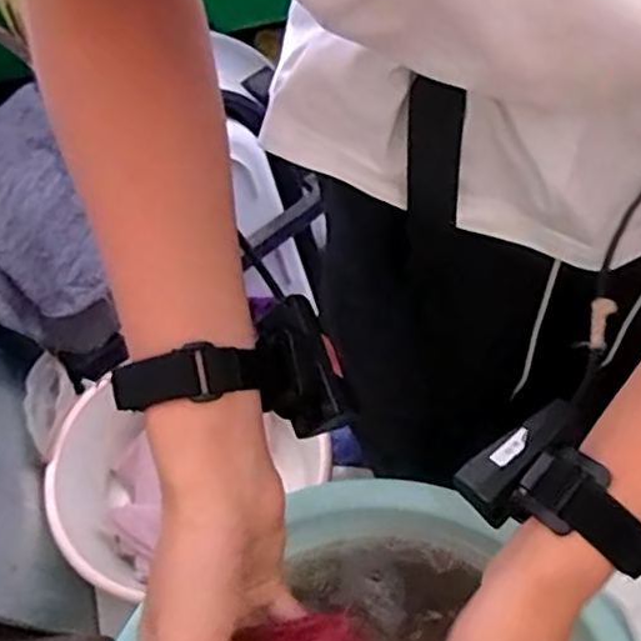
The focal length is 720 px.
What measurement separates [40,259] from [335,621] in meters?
0.64

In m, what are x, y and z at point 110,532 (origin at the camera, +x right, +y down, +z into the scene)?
(-0.263, 0.273, 0.921)

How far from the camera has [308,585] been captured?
0.47 meters

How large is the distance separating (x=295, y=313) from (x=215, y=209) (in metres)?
0.06

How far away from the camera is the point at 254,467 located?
13.02 inches

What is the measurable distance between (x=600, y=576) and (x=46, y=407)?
808mm

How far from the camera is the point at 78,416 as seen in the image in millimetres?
936

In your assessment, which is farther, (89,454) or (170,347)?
(89,454)

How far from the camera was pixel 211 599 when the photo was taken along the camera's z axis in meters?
0.31

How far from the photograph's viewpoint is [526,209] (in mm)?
436

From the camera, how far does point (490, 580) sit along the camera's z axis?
0.30 m

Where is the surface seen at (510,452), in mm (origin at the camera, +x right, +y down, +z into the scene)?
(95, 66, 344)

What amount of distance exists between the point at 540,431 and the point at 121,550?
2.361 feet

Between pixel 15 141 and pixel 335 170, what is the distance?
0.52 metres

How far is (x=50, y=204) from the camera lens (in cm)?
84.5

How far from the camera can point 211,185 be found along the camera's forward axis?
360 millimetres

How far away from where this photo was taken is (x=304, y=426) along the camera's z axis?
37.2 cm

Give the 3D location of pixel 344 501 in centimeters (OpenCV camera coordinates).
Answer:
(1.5, 11.2, 43.1)

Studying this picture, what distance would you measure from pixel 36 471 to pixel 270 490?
635 mm
